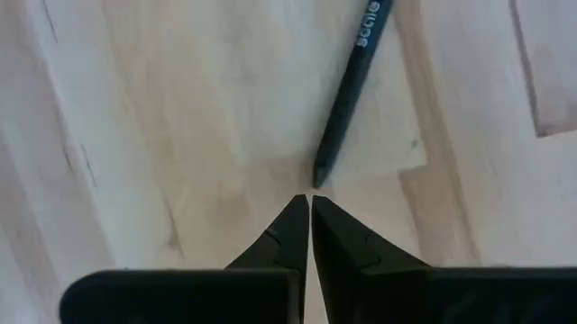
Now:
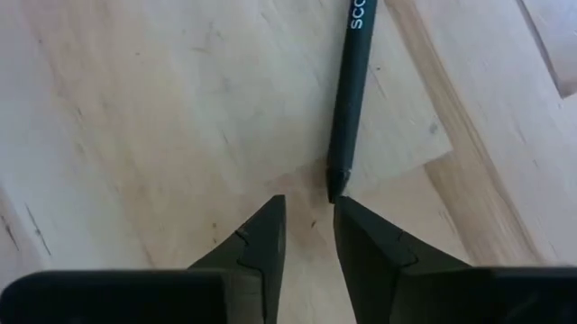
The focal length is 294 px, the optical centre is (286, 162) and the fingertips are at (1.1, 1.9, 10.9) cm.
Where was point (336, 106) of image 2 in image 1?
[333, 107]
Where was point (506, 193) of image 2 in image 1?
[465, 208]
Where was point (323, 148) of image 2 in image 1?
[317, 138]
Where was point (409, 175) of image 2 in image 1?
[384, 177]
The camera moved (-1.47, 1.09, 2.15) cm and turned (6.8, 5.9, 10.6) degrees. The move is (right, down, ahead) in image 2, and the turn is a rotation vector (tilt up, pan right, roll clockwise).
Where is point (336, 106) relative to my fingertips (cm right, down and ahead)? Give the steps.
Same point in image 1: (333, 107)
Lens distortion: small
Without the rotation = (333, 107) rotated by (-6.8, -5.9, -10.6) degrees = (295, 138)
Disparity in x = 295 − 336 = -41 px
Pixels from centre = 295 − 286 = 9 px
Depth = (focal length × move right − pixels from centre × move ahead) / disparity = (294 × (-1.47) − 9 × 2.15) / (-41) = (-432.18 − 19.35) / (-41) = -451.53 / (-41) = 11.0 cm
Right of the camera = (x − centre x) × depth / focal length = (336 − 286) × 11.0 / 294 = 1.9 cm
Down from the camera = (y − centre y) × depth / focal length = (106 − 162) × 11.0 / 294 = -2.1 cm
Offset = (right, down, depth) − fingertips = (1.9, -2.1, 11.0) − (1.1, 1.9, 10.9) = (0.8, -4.0, 0.1) cm
If I closed now, would that point be between the fingertips? no
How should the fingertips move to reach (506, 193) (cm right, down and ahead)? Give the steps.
Same point in image 1: (465, 208)
Lens distortion: small
Without the rotation = (465, 208) rotated by (-6.8, -5.9, -10.6) degrees = (437, 211)
Disparity in x = 437 − 506 = -69 px
Pixels from centre = 437 − 286 = 151 px
Depth = (focal length × move right − pixels from centre × move ahead) / disparity = (294 × (-1.47) − 151 × 2.15) / (-69) = (-432.18 − 324.65) / (-69) = -756.83 / (-69) = 11.0 cm
Right of the camera = (x − centre x) × depth / focal length = (506 − 286) × 11.0 / 294 = 8.2 cm
Down from the camera = (y − centre y) × depth / focal length = (193 − 162) × 11.0 / 294 = 1.2 cm
Offset = (right, down, depth) − fingertips = (8.2, 1.2, 11.0) − (1.1, 1.9, 10.9) = (7.1, -0.7, 0.1) cm
If I closed now, would that point be between the fingertips? no
